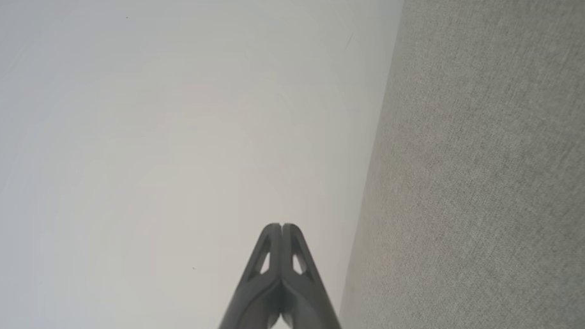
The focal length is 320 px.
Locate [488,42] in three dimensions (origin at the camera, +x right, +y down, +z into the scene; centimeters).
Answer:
(10.9, -6.8, 18.2)

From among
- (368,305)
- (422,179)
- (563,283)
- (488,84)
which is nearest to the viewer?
(563,283)

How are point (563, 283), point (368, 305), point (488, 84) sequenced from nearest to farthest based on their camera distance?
point (563, 283) < point (488, 84) < point (368, 305)

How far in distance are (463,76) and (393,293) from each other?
0.201 metres

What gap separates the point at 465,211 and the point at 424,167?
0.059 m

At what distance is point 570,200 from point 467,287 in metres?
0.087

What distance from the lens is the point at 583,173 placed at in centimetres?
12.6

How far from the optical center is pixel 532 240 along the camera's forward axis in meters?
0.149

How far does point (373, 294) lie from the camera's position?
35.2 centimetres

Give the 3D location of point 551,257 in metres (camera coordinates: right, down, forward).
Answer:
(0.113, 0.041, 0.139)

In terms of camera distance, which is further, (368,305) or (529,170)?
(368,305)

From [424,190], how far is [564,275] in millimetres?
119

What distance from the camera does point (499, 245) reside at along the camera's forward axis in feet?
0.553

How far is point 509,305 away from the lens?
0.526 feet

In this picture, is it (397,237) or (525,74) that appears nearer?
(525,74)

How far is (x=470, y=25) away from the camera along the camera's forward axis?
0.198 meters

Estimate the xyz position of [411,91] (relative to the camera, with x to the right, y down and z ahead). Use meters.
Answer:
(0.102, -0.062, 0.279)

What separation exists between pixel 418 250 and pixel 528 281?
10.5cm

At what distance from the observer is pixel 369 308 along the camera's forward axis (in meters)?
0.372

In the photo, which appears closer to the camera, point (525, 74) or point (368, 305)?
point (525, 74)

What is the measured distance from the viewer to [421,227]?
0.819 ft

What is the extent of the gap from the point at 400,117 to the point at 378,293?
0.186 metres

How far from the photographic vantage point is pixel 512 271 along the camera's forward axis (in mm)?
159
